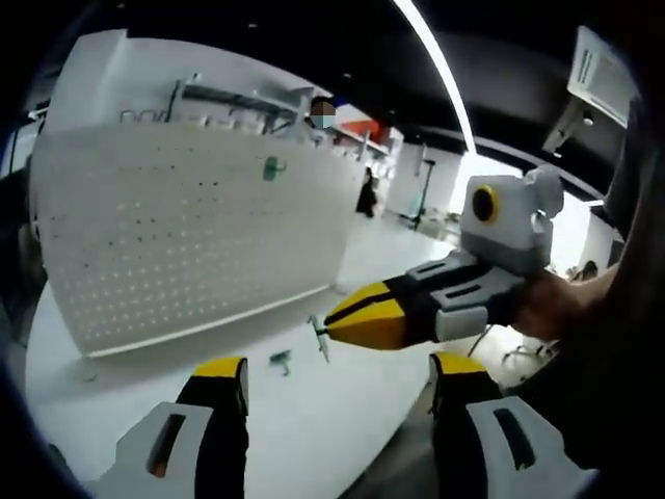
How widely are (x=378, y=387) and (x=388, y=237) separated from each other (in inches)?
47.39

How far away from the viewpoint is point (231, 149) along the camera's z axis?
0.961 feet

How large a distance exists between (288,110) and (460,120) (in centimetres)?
270.7

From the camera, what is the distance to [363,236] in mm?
1338

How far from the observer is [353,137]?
3501 mm

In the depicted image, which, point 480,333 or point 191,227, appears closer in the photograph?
point 480,333

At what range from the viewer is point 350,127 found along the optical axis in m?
3.84

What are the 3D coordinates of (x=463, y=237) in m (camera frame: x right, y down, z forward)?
(0.106, -0.014, 0.161)

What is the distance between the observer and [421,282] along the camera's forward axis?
147mm

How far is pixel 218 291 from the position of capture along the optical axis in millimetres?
378

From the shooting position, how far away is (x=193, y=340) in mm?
335

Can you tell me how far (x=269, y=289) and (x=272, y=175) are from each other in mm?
251

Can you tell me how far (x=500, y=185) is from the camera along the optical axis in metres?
0.11

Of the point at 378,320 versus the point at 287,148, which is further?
the point at 287,148

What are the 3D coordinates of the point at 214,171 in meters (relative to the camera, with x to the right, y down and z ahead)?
(-0.188, -0.129, 0.288)

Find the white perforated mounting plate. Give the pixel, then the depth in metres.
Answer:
(187, 239), 0.295 metres

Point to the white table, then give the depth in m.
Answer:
(311, 415), 0.271 m

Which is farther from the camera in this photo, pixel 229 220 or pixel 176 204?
pixel 229 220

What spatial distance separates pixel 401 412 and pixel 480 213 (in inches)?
13.48
